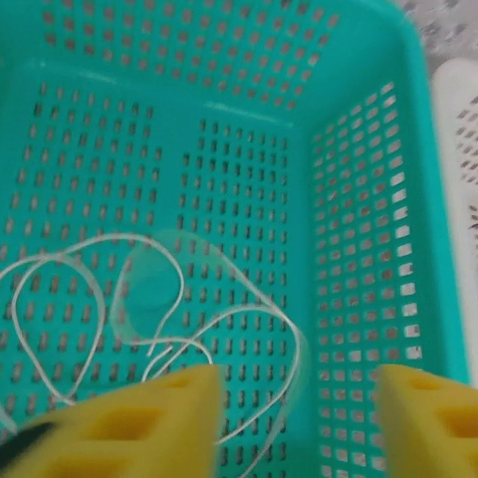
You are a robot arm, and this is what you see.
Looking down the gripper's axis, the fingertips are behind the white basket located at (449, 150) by 0.15 meters.
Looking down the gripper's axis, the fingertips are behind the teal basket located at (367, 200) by 0.16 meters.
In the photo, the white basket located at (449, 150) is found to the right of the gripper.
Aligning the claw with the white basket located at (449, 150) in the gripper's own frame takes 0.09 meters to the right and 0.02 meters up.
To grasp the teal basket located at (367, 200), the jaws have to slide right.
